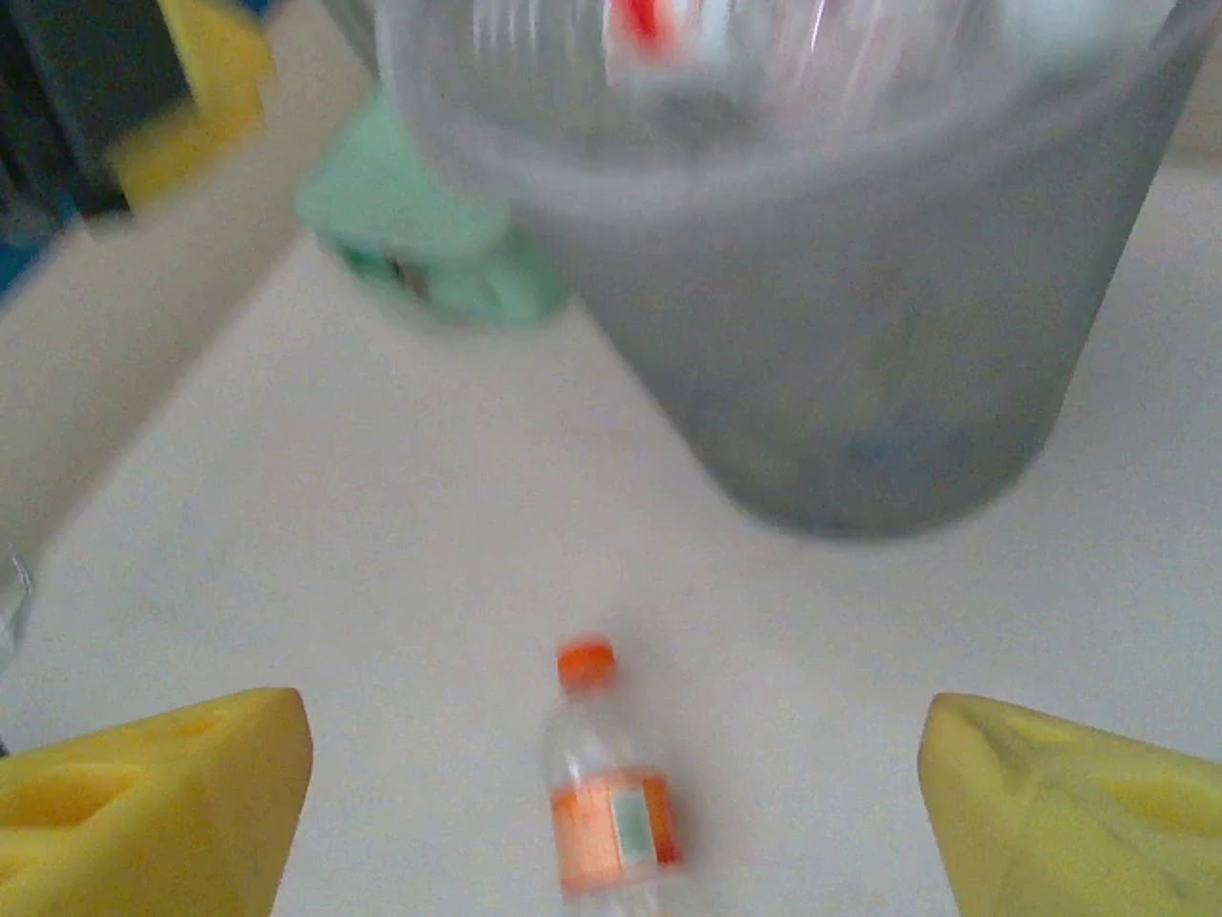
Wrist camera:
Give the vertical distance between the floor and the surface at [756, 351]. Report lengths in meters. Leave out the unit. 0.198
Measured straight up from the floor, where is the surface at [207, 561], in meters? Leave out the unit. 0.000
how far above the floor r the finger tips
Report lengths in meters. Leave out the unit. 0.303
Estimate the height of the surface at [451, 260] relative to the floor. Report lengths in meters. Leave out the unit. 0.081
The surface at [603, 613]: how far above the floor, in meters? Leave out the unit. 0.000
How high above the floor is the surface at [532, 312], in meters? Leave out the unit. 0.016
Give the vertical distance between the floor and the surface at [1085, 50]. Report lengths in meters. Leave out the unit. 0.273
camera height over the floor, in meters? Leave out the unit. 0.395
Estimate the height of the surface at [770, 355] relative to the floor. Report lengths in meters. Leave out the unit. 0.195
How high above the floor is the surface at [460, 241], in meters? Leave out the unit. 0.088
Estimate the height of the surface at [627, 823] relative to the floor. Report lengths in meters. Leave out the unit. 0.056
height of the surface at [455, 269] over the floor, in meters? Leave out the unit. 0.072
